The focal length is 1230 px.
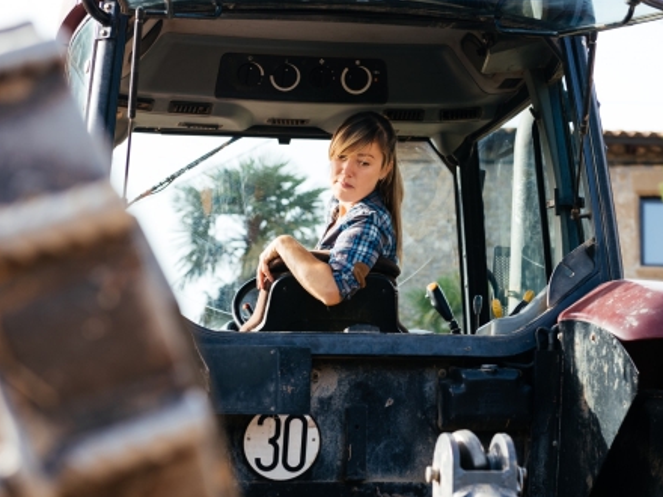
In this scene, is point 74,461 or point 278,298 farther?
point 278,298

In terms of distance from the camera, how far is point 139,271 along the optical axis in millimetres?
800

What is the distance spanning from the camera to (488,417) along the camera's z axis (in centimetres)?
292

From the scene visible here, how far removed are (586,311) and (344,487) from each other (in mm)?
718

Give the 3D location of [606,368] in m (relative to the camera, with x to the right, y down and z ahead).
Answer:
(0.61, 0.26, 2.70)

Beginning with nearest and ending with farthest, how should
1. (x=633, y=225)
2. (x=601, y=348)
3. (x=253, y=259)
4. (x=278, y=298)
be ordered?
(x=601, y=348), (x=278, y=298), (x=253, y=259), (x=633, y=225)

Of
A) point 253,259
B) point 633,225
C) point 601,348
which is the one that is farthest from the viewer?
point 633,225

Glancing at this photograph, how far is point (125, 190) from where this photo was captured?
11.0ft

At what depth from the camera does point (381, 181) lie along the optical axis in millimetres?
3613

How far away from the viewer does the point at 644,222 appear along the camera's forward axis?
889 inches

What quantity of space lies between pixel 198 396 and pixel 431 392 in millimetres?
2206

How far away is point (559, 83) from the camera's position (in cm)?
358

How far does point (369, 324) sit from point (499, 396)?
47 cm

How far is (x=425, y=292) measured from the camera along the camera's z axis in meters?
4.21

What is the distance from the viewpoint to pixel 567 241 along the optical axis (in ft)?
11.7

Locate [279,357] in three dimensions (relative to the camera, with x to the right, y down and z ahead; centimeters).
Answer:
(-12, 25, 282)

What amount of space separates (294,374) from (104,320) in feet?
6.73

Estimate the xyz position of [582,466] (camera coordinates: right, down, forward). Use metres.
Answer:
(0.58, 0.50, 2.82)

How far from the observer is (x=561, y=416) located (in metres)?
2.95

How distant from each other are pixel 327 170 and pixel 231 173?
12.5 inches

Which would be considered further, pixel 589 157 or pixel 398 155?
pixel 398 155

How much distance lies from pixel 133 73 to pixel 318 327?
82 cm

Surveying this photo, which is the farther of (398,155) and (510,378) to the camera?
(398,155)
